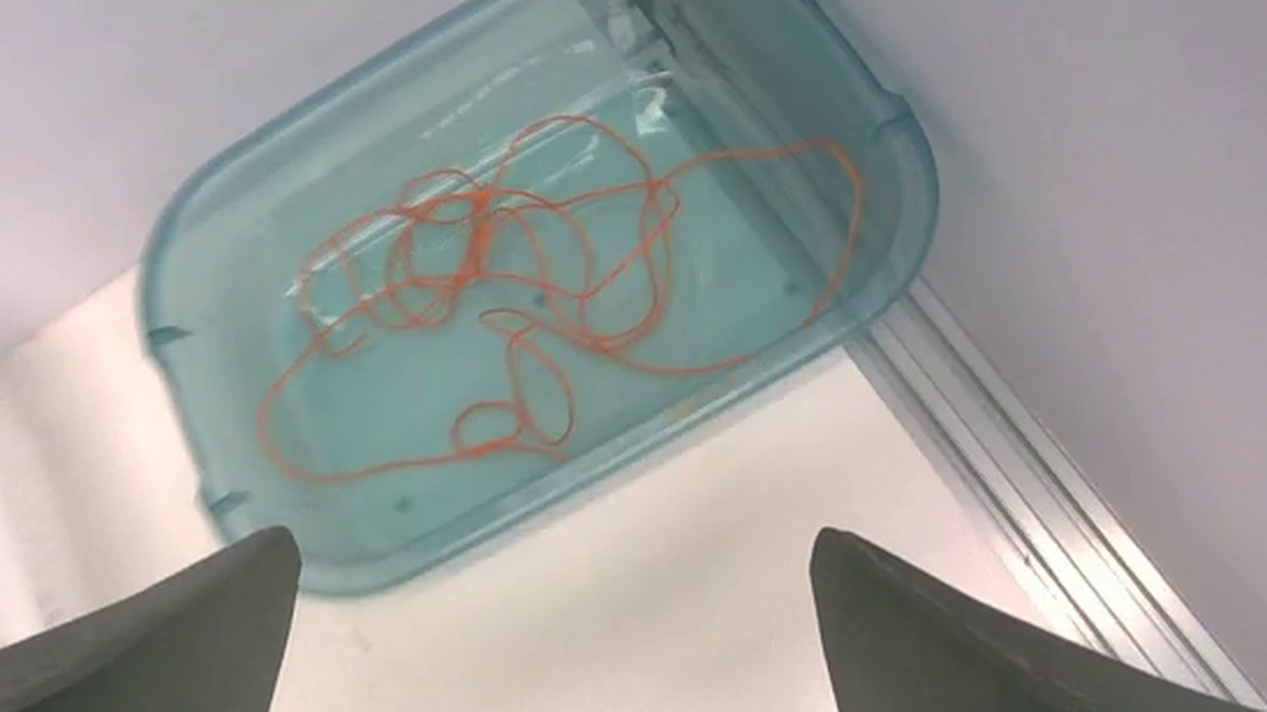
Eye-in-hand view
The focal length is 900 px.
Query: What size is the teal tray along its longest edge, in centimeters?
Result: 37cm
